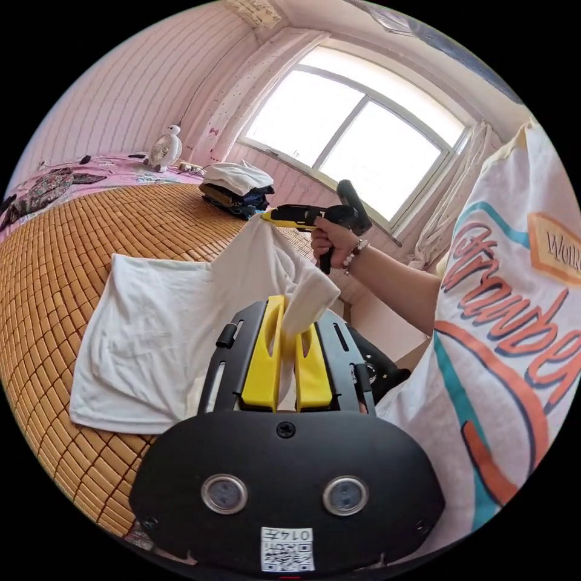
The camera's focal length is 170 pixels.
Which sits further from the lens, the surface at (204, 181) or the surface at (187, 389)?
the surface at (204, 181)

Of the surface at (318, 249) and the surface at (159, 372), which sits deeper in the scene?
the surface at (318, 249)

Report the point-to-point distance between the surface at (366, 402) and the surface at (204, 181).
78.6 centimetres

